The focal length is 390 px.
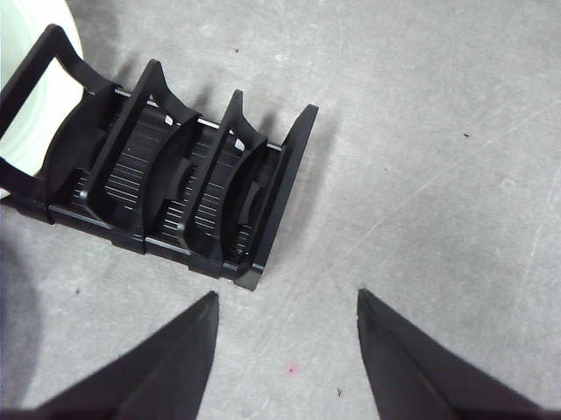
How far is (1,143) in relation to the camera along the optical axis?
0.289 m

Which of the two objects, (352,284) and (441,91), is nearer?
(352,284)

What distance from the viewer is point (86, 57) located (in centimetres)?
33.3

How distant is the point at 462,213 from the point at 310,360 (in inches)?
7.03

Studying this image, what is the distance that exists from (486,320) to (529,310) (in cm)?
3.9

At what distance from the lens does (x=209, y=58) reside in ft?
1.155

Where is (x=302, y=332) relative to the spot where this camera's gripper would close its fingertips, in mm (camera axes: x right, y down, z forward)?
(10, 61, 166)

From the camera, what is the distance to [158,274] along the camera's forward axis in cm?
28.6

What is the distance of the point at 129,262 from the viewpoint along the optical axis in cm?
28.6

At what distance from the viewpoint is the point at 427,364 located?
7.9 cm

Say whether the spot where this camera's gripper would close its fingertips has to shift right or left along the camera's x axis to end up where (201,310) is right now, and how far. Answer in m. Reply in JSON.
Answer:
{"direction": "left", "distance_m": 0.024}

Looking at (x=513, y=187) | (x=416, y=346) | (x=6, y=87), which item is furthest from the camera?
(x=513, y=187)

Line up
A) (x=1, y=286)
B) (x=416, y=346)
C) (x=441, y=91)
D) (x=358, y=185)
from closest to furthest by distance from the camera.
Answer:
(x=416, y=346), (x=1, y=286), (x=358, y=185), (x=441, y=91)

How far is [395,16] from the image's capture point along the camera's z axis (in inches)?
15.79

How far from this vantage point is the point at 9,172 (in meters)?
0.250

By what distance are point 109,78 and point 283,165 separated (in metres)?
0.182

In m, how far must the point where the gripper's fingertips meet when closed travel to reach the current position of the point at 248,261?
0.121

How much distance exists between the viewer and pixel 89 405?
0.067 meters

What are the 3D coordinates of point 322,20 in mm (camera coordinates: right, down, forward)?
(34, -183, 385)

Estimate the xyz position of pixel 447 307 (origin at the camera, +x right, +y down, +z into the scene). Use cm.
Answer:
(12.5, 7.8, 31.1)

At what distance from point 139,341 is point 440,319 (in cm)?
22.2

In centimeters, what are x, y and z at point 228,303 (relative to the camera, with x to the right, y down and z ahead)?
(-4.3, 6.9, 28.8)

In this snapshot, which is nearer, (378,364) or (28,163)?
(378,364)

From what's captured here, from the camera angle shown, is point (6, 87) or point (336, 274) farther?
point (336, 274)

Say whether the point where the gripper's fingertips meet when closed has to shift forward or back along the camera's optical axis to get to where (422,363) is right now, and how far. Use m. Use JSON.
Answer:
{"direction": "back", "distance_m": 0.045}

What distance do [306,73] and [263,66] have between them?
40mm
